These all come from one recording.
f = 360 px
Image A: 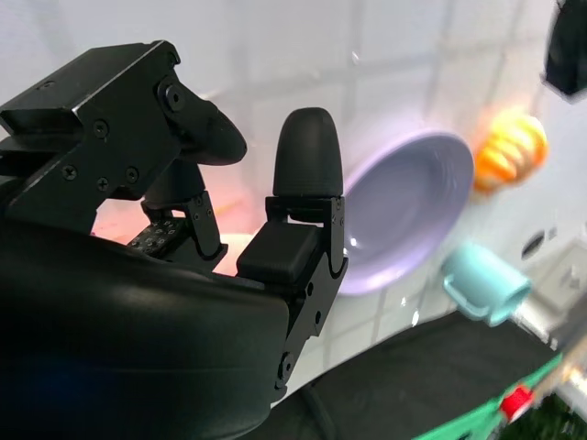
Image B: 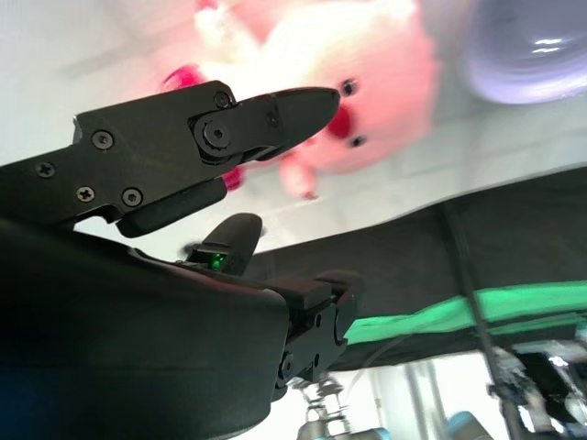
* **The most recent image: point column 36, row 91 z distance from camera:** 0.28 metres
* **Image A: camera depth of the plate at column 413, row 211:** 0.41 metres
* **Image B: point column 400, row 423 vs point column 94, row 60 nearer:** point column 94, row 60
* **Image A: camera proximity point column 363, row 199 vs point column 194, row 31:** point column 194, row 31
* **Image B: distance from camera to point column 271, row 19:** 0.25 metres
